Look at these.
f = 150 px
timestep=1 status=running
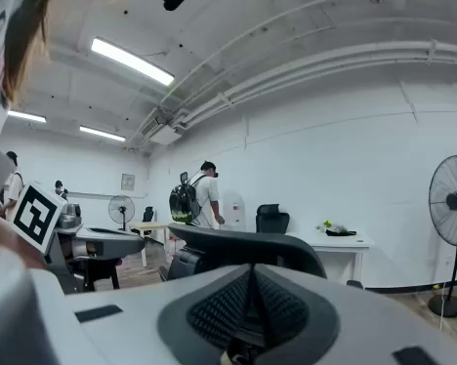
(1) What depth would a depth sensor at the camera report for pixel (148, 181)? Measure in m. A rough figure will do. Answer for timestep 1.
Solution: 5.2 meters
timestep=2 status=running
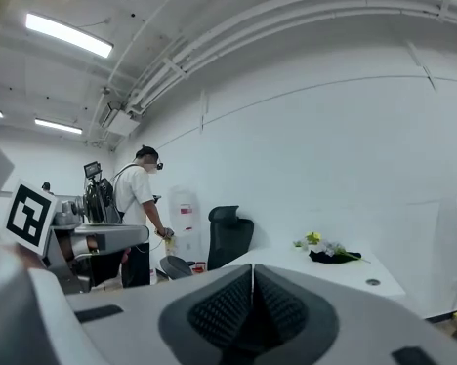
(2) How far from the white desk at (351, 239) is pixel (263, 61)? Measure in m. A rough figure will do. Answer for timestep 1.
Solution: 3.0 meters
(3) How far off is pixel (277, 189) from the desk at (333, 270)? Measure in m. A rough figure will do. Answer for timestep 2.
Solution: 0.7 meters
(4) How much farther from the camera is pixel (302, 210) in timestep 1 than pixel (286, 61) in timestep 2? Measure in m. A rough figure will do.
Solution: 0.4 meters
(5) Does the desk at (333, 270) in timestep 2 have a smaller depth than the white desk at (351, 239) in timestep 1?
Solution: yes
